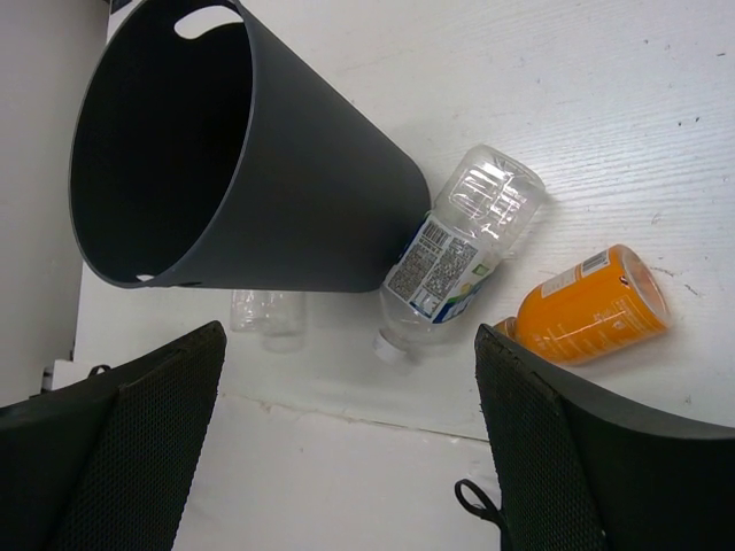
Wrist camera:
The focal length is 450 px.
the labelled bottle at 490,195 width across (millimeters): 67
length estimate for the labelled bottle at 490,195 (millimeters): 194
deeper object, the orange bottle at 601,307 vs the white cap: white cap
